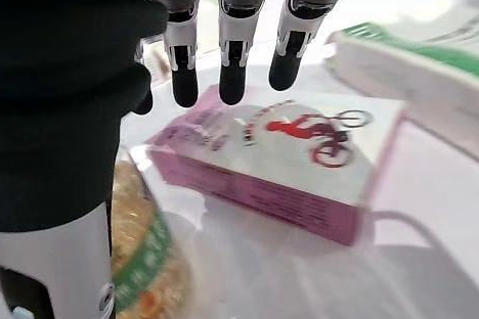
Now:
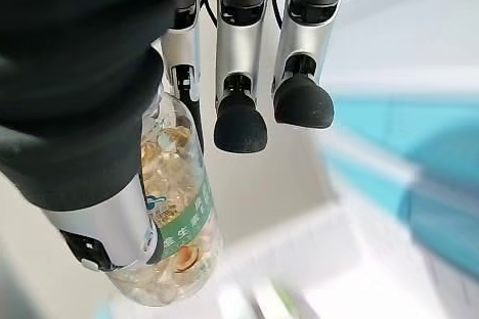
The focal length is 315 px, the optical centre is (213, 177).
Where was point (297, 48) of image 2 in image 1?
moved
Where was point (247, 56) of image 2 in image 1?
moved
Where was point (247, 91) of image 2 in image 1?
moved
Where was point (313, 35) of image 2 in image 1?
moved
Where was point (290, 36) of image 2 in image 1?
moved
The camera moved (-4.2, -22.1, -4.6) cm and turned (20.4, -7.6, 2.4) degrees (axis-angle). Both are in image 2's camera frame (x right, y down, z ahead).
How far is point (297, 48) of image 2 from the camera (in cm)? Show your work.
Match in image 1: it moved, so can't triangulate
Depth ≈ 11.8 cm
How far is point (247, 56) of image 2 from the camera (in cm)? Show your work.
Match in image 1: it moved, so can't triangulate
Depth ≈ 12.6 cm
